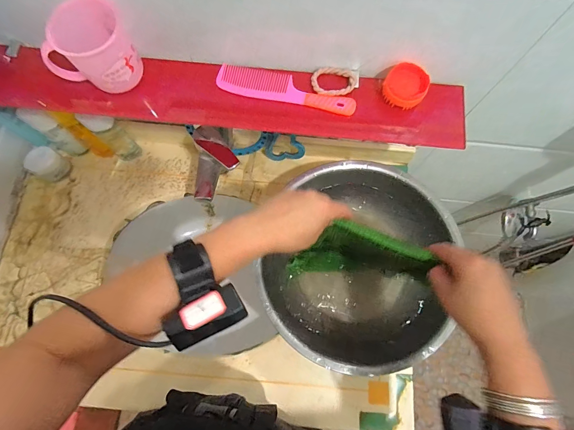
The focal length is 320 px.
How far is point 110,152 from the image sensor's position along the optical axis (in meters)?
0.666

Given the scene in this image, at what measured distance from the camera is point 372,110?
472 millimetres

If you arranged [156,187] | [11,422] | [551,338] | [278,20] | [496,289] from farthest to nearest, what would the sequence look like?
1. [551,338]
2. [156,187]
3. [278,20]
4. [496,289]
5. [11,422]

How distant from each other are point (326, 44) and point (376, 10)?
71mm

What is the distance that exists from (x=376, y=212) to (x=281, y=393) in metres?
0.378

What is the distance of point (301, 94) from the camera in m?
0.447

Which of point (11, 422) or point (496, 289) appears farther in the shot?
point (496, 289)

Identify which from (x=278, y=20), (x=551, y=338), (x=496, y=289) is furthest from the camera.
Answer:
(x=551, y=338)

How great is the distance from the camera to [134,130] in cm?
61.1

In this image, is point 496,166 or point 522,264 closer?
point 496,166

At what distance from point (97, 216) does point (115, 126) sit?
0.603 feet

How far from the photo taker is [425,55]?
42.9 centimetres

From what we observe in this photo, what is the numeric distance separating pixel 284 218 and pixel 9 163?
2.039 ft

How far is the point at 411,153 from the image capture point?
0.644 meters

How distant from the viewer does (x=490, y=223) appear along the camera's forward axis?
45.39 inches

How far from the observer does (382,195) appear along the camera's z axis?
62.2 centimetres

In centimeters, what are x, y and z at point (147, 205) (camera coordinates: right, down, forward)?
(-28.9, -2.0, 65.2)

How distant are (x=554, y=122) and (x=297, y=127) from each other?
0.430m

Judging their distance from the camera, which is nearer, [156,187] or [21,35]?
[21,35]

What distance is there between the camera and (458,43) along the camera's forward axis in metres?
0.409

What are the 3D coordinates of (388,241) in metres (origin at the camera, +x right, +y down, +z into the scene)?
(0.128, 0.034, 0.401)

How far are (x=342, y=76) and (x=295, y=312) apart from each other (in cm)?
39.5

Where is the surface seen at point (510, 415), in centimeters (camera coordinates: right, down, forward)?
(20.6, 18.5, 29.1)
